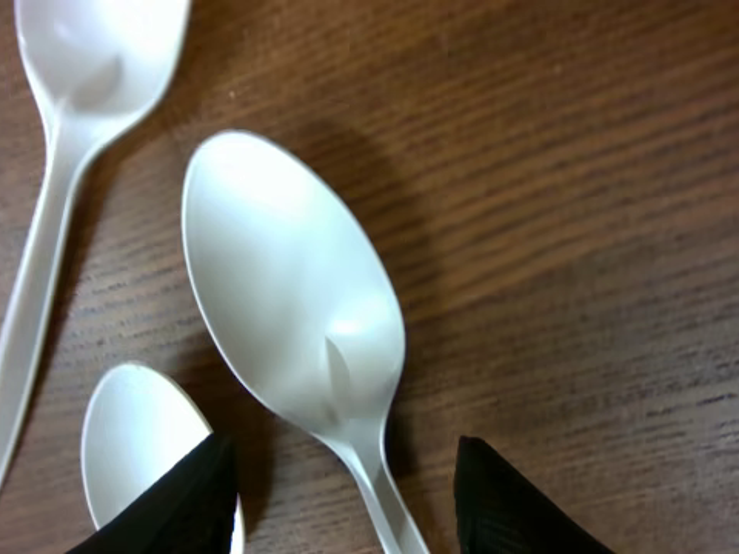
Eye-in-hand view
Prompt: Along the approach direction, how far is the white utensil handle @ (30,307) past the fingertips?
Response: 3.3 cm.

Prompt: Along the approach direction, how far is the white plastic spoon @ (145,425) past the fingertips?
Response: 1.6 cm.

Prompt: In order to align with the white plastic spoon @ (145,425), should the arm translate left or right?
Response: Left.

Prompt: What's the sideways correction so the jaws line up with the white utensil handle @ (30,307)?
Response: Left: 7.6 cm.

